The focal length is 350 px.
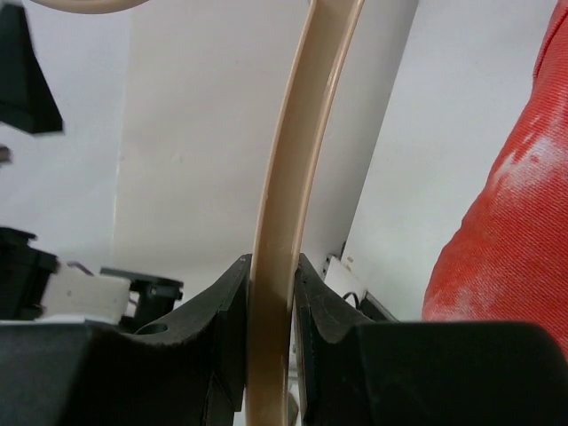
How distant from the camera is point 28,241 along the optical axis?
1.059 ft

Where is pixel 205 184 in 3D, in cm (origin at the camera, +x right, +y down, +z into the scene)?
(-17.1, -6.7, 74.8)

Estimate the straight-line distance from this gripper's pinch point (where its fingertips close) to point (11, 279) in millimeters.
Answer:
287

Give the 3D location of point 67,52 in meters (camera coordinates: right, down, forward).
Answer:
(-0.394, -0.294, 0.627)

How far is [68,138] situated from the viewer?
67.0 cm

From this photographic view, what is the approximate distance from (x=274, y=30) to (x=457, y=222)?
20.09 inches

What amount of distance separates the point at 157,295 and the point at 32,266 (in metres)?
0.209

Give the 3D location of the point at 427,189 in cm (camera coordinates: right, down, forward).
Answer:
(21.9, -4.0, 54.2)

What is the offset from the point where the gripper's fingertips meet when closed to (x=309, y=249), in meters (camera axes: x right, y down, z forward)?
(0.062, 0.063, 0.698)

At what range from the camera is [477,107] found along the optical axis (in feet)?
1.549

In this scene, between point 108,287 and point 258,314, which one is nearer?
point 258,314

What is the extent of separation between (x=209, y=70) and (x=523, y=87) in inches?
21.10

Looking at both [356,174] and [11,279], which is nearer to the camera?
[11,279]

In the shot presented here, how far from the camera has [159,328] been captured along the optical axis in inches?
2.88

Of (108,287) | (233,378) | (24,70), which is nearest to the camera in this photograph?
(233,378)

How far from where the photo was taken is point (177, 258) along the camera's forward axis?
77.8cm

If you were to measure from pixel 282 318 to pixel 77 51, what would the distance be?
0.722 m

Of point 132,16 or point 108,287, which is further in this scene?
point 132,16

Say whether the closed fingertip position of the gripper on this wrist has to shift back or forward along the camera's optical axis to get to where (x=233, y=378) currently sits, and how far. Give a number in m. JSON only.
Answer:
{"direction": "back", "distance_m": 0.051}

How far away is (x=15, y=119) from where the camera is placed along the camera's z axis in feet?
0.722

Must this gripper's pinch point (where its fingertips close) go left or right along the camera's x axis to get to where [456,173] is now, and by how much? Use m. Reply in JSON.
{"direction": "right", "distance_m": 0.242}

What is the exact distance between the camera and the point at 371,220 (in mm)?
699

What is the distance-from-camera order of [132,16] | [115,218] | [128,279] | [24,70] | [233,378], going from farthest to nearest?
[115,218] > [132,16] > [128,279] > [24,70] > [233,378]

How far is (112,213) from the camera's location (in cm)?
72.3

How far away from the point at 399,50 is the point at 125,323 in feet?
2.439

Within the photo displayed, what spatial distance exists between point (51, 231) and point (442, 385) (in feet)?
2.758

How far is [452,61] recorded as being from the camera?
0.557 m
